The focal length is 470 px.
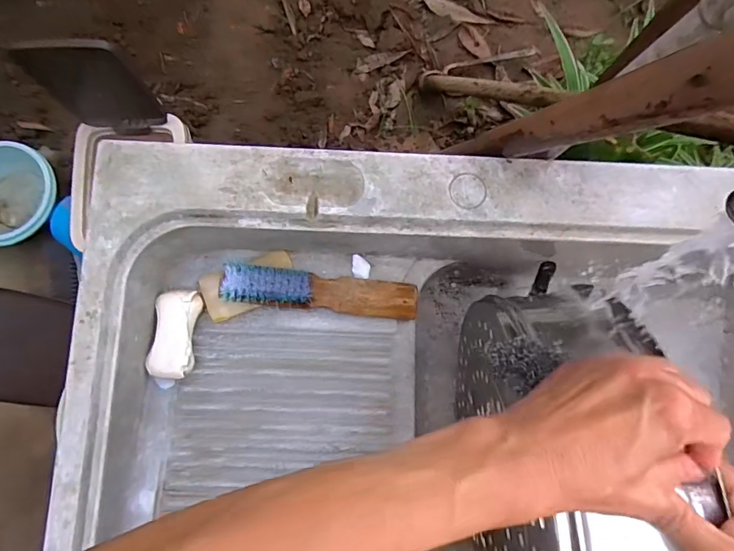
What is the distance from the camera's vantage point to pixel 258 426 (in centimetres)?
48.1

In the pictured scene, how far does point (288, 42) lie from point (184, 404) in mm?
1282

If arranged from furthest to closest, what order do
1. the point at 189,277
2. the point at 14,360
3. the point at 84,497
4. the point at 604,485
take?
the point at 14,360 > the point at 189,277 > the point at 84,497 > the point at 604,485

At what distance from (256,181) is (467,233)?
0.690 feet

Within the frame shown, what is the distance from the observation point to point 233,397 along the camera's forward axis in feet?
1.60

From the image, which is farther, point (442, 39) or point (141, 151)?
point (442, 39)

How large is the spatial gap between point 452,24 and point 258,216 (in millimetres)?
1336

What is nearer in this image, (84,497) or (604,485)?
(604,485)

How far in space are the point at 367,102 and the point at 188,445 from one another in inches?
47.34

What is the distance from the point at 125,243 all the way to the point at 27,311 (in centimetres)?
48.0

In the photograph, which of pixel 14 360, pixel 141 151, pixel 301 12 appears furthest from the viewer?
pixel 301 12

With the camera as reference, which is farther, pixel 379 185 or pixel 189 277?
pixel 189 277

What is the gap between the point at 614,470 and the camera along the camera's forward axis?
22.5 centimetres

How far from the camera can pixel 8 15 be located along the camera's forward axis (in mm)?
1479

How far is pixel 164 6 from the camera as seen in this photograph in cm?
148.8

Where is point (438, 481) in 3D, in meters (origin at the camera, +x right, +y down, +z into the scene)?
(0.034, 0.097, 0.221)

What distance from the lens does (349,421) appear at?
0.49 metres

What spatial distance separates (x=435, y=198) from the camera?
17.93 inches

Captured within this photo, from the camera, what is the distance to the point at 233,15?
1.46m

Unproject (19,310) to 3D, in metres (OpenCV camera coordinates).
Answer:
(-0.561, 0.057, 0.759)

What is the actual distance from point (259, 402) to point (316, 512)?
29.6 cm

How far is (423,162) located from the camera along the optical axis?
18.13 inches

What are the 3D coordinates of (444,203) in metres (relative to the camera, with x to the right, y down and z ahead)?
(0.075, -0.070, 0.455)
